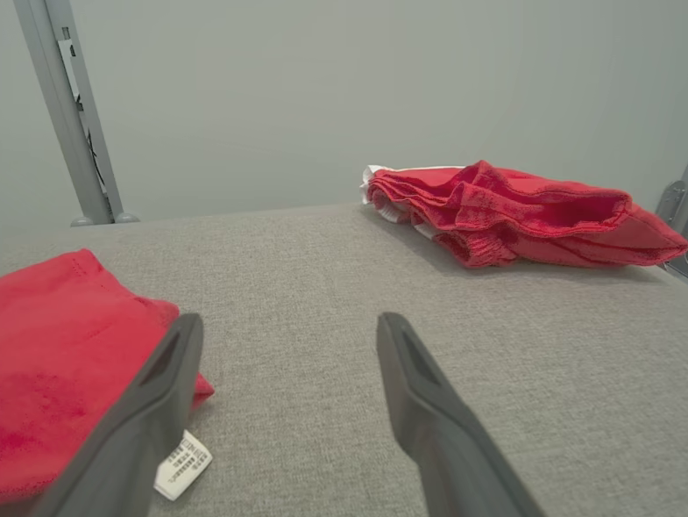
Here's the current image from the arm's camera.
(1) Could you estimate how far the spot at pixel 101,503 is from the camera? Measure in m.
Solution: About 0.055 m.
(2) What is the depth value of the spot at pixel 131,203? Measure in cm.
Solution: About 66.5 cm.
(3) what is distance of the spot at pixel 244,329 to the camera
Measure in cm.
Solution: About 21.8 cm.
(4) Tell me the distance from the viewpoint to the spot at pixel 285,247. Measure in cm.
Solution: About 31.0 cm.
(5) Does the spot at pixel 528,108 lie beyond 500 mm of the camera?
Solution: Yes.
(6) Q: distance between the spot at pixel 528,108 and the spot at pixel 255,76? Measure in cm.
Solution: About 42.5 cm.
